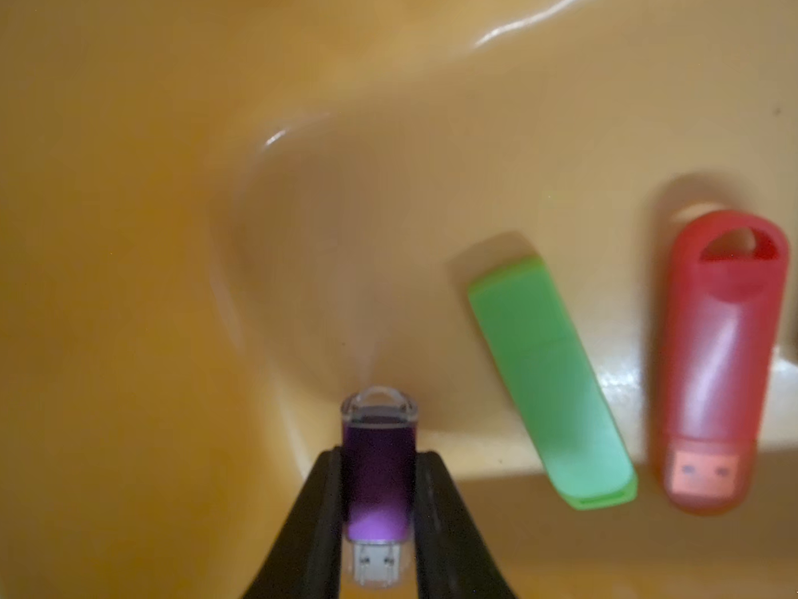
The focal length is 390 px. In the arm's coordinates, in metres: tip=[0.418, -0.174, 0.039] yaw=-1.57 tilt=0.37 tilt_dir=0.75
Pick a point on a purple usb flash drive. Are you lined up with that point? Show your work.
Purple usb flash drive: pixel (378, 413)
Going straight down, the gripper lands at: (385, 472)
Error right in the picture ≈ -0.001 m
Error up in the picture ≈ 0.018 m
Picture right, in the arm's axes = (cos(yaw), sin(yaw)) = (cos(-1.57), sin(-1.57)) = (0.001, -1.000)
Picture up, in the arm's axes = (-sin(yaw), cos(yaw)) = (1.000, 0.001)
Move = error right · picture right + error up · picture up = -0.001 · (0.001, -1.000) + 0.018 · (1.000, 0.001) = (0.018, 0.001) m
Goal = tip + move = (0.418, -0.174) + (0.018, 0.001) = (0.436, -0.173) m
Distance to move = √(0.018² + 0.001²) = 0.018 m
Lined up (within 0.02 m)? 0.018 < 0.02, so yes
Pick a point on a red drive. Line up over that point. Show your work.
Red drive: pixel (726, 289)
Going straight down, the gripper lands at: (385, 472)
Error right in the picture ≈ 0.066 m
Error up in the picture ≈ 0.047 m
Picture right, in the arm's axes = (cos(yaw), sin(yaw)) = (cos(-1.57), sin(-1.57)) = (0.001, -1.000)
Picture up, in the arm's axes = (-sin(yaw), cos(yaw)) = (1.000, 0.001)
Move = error right · picture right + error up · picture up = 0.066 · (0.001, -1.000) + 0.047 · (1.000, 0.001) = (0.047, -0.066) m
Goal = tip + move = (0.418, -0.174) + (0.047, -0.066) = (0.465, -0.240) m
Distance to move = √(0.047² + (-0.066)²) = 0.081 m
Lined up before the move (within 0.02 m)? 0.081 ≥ 0.02, so no
